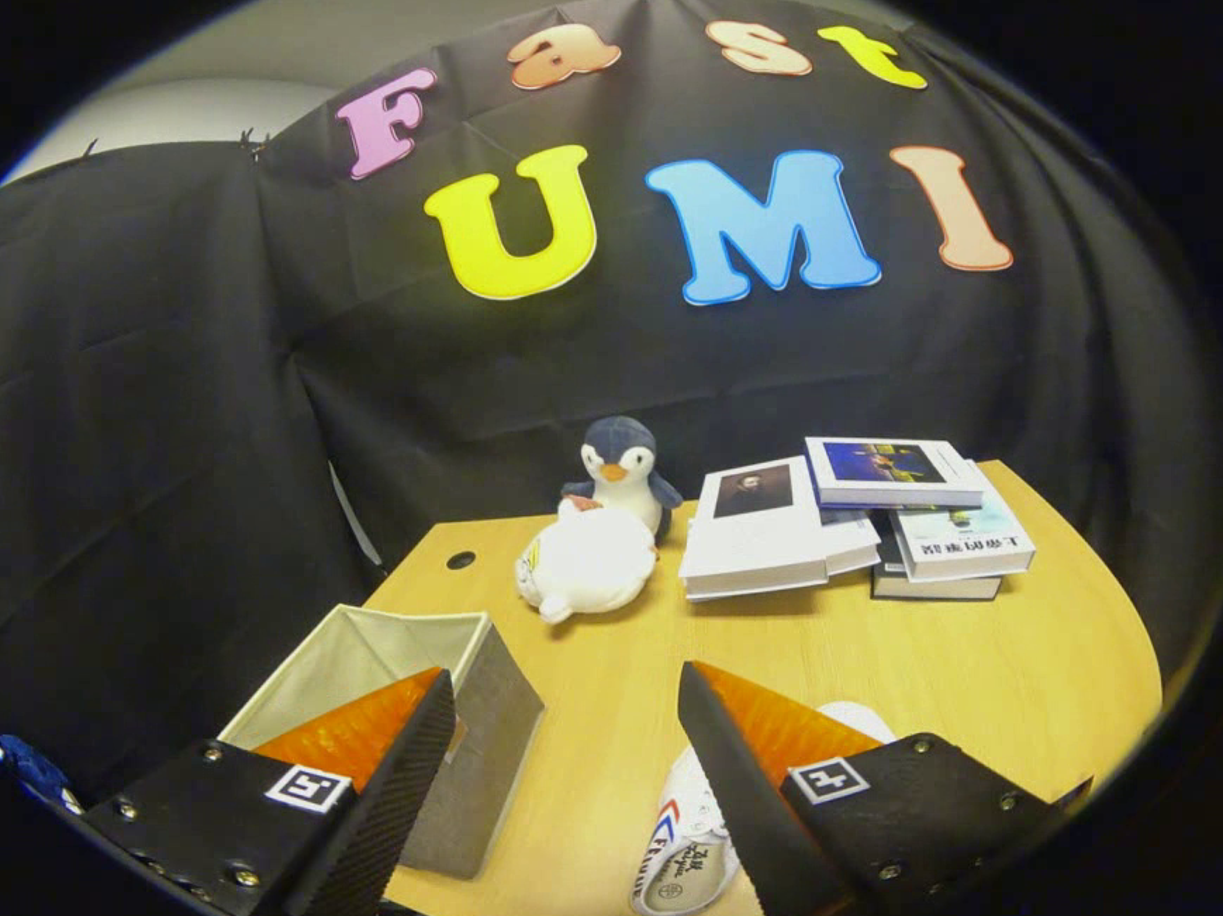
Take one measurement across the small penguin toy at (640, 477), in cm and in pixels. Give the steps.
Actual size: about 16.2 cm
Endpoints: (581, 448), (682, 498)
Size in the image = sqrt((682 - 581)^2 + (498 - 448)^2) = 113 px
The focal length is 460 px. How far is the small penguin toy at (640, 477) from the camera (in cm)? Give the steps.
Depth = focal length * actual size / size in the image = 460 * 16.2 / 113 = 65.9 cm
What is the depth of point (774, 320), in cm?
67.2
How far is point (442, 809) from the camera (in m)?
0.251
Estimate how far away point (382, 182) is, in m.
0.696
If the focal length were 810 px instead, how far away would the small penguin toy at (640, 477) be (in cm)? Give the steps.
Depth = focal length * actual size / size in the image = 810 * 16.2 / 113 = 116.1 cm
